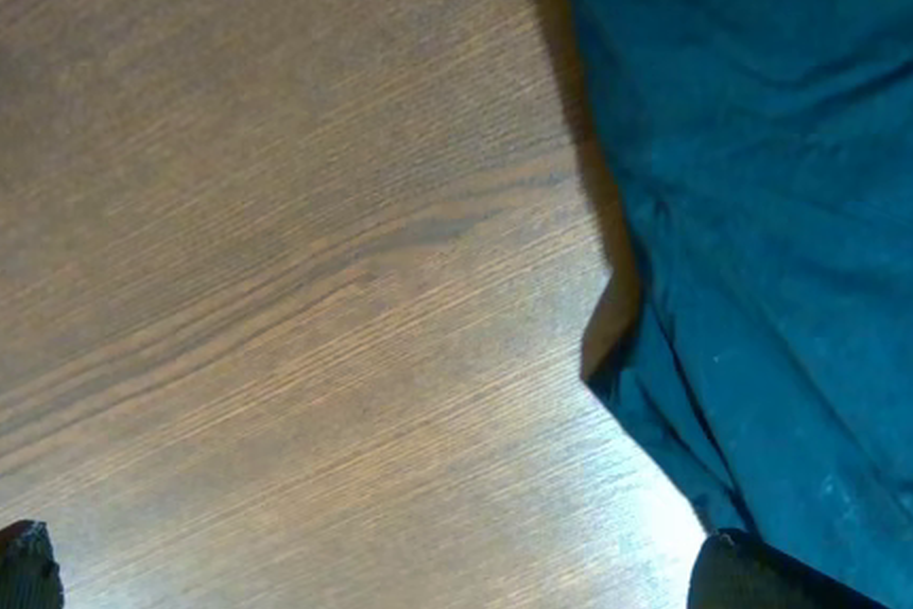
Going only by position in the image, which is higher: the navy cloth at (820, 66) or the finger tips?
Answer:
The navy cloth at (820, 66).
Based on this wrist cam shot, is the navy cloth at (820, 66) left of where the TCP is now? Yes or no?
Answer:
No.
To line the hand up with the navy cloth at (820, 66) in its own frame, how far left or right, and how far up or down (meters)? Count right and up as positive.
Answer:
[0.171, 0.047]
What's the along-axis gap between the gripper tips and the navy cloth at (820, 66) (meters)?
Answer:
0.208
